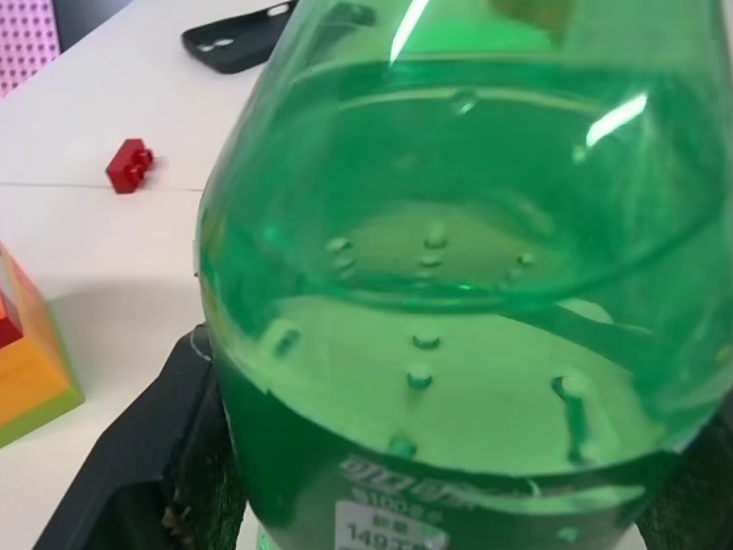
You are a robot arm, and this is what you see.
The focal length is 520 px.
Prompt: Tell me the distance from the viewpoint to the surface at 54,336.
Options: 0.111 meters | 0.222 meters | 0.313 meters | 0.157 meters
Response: 0.222 meters

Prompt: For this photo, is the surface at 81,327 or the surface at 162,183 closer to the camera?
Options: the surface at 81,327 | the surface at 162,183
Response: the surface at 81,327

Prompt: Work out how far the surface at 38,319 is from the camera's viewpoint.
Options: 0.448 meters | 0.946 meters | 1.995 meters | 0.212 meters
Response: 0.212 meters

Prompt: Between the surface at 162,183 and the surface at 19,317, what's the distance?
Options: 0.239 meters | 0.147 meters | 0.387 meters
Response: 0.147 meters

